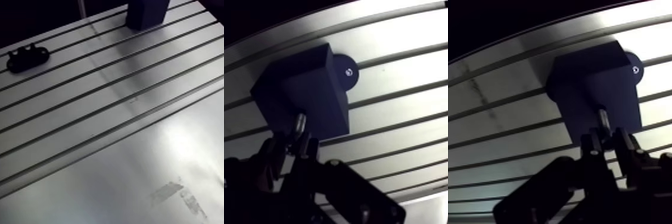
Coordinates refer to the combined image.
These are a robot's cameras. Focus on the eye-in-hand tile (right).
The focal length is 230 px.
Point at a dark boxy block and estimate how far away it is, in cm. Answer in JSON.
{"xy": [594, 83], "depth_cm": 19.8}
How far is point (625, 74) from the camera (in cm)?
19.2
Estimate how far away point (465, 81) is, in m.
0.27
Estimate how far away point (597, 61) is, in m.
0.21
